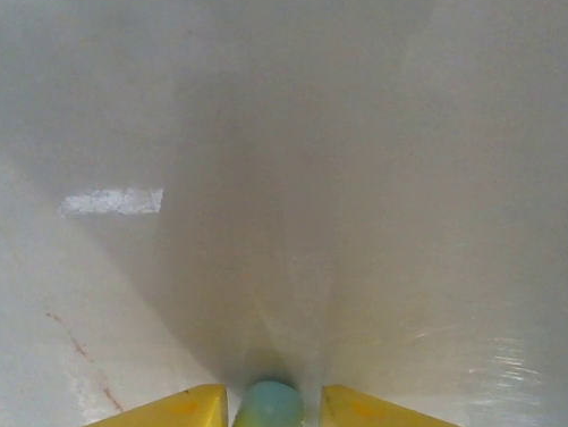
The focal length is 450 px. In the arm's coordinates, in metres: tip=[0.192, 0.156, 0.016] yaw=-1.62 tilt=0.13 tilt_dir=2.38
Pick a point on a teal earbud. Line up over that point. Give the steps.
Teal earbud: at (268, 426)
Going straight down, the gripper lands at: (274, 405)
Offset right in the image ≈ -0.001 m
Offset up in the image ≈ 0.001 m
Image right, in the arm's axes = (cos(yaw), sin(yaw)) = (cos(-1.62), sin(-1.62)) = (-0.049, -0.999)
Image up, in the arm's axes = (-sin(yaw), cos(yaw)) = (0.999, -0.049)
Move = offset right * image right + offset up * image up = -0.001 * (-0.049, -0.999) + 0.001 * (0.999, -0.049) = (0.001, 0.001) m
Target = tip + move = (0.192, 0.156) + (0.001, 0.001) = (0.193, 0.157) m
Distance to move = sqrt(0.001^2 + 0.001^2) = 0.001 m
Lined up before the move (within 0.02 m)? 0.001 < 0.02, so yes
